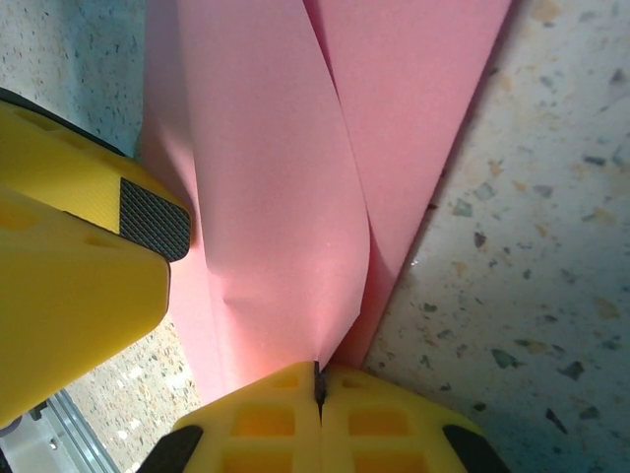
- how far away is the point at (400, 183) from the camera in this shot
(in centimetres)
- Approx. 6.8 centimetres
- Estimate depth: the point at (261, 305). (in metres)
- Approx. 0.098 metres
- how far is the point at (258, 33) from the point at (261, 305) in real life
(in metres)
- Approx. 0.062 metres
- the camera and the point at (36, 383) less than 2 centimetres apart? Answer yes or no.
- No
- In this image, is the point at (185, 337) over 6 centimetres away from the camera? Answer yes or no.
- Yes
